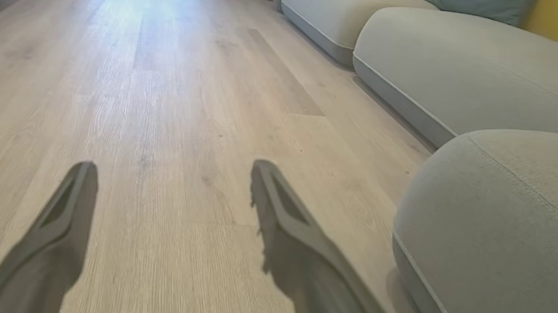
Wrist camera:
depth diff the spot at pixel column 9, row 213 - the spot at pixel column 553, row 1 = -0.89m
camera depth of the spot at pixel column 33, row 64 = 1.32m
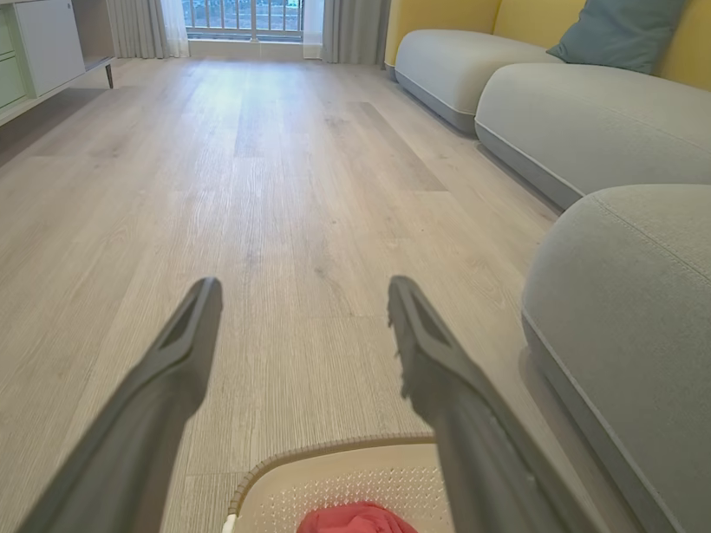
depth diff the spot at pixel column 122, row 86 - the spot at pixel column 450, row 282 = 1.30m
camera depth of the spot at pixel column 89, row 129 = 1.65m
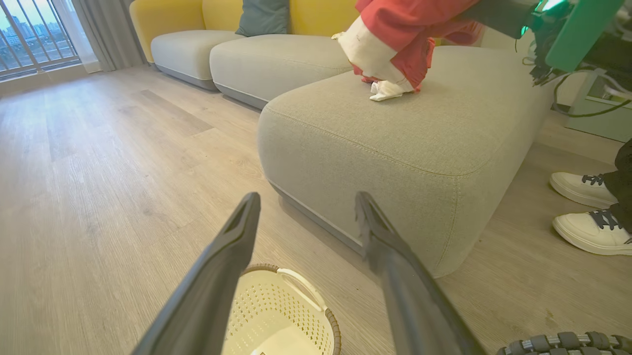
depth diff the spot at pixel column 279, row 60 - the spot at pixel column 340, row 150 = 0.66m
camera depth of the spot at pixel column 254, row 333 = 0.48m
